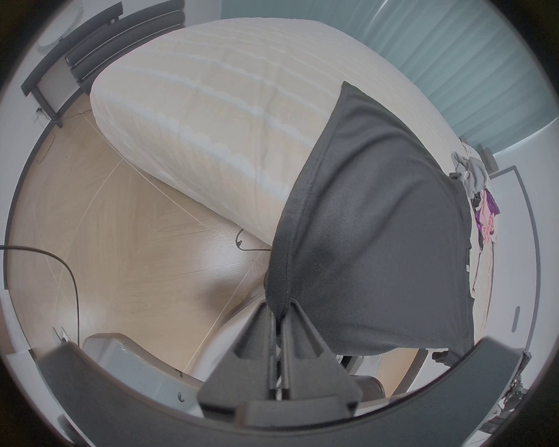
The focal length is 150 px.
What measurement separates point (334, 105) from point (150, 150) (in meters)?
0.323

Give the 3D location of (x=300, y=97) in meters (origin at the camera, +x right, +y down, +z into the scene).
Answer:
(0.035, -0.201, 0.197)

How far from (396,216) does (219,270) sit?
21.07 inches

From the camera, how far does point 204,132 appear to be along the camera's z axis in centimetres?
15.3

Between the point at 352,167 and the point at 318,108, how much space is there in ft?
0.395

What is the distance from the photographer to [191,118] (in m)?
0.151

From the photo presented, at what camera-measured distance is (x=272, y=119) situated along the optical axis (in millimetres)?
173

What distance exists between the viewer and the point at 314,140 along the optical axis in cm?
18.0

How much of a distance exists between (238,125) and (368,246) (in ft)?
0.686

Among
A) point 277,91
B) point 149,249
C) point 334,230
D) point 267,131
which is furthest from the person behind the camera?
point 149,249

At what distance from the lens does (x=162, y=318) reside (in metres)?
0.411

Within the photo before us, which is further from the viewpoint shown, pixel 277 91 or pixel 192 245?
pixel 192 245

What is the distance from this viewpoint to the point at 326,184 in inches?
6.00

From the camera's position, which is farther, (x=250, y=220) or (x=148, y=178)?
(x=148, y=178)

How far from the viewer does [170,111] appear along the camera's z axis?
5.76 inches

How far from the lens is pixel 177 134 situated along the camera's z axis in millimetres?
151

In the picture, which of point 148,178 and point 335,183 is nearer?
point 335,183

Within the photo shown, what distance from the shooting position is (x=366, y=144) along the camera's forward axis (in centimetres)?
20.1

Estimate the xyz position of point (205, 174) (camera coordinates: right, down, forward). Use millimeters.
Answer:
(-90, -60, 170)

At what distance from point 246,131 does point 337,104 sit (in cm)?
18.0

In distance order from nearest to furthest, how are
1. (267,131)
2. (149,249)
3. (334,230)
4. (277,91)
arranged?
(334,230) → (267,131) → (277,91) → (149,249)

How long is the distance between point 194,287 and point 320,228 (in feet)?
1.722

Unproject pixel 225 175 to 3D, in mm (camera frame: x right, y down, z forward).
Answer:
(-61, -55, 162)
